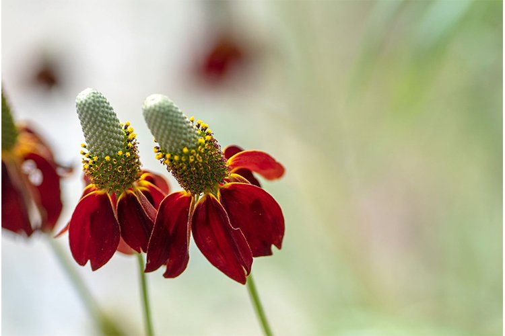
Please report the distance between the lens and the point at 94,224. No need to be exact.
I'd estimate 20 cm.
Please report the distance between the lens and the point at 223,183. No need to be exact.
I'd estimate 20 cm.
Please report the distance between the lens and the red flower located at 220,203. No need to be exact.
I'd estimate 19 cm.
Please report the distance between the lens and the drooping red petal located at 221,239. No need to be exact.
I'd estimate 19 cm.
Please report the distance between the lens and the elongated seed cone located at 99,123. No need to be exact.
I'd estimate 19 cm.
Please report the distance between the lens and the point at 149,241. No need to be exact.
I'd estimate 19 cm.
